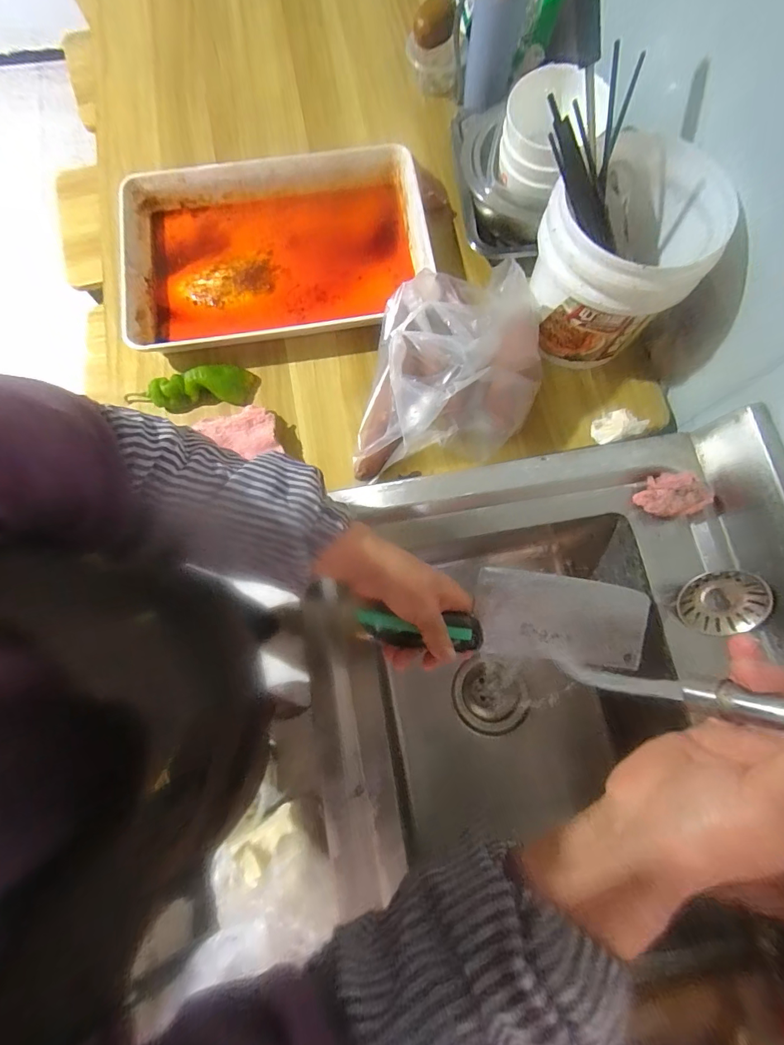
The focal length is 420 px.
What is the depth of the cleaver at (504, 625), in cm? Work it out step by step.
Edges: (357, 609), (643, 639)
Physical size: about 25.4 cm
Apparent size = sqrt((643 - 357)^2 + (639 - 609)^2) = 288 px
Distance from the camera = focal length * physical size / apparent size = 420 * 25.4 / 288 = 37.0 cm
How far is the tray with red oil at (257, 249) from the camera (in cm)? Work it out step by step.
Edges: (120, 267), (428, 227)
Physical size: about 39.5 cm
Apparent size = sqrt((428 - 120)^2 + (267 - 227)^2) = 311 px
Distance from the camera = focal length * physical size / apparent size = 420 * 39.5 / 311 = 53.3 cm
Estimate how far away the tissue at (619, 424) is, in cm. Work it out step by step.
Edges: (589, 434), (649, 421)
Physical size: about 7.2 cm
Apparent size = sqrt((649 - 589)^2 + (434 - 421)^2) = 61 px
Distance from the camera = focal length * physical size / apparent size = 420 * 7.2 / 61 = 49.6 cm
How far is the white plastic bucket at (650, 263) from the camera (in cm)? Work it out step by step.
Edges: (539, 343), (732, 182)
Physical size: about 27.0 cm
Apparent size = sqrt((732 - 539)^2 + (343 - 182)^2) = 251 px
Distance from the camera = focal length * physical size / apparent size = 420 * 27.0 / 251 = 45.2 cm
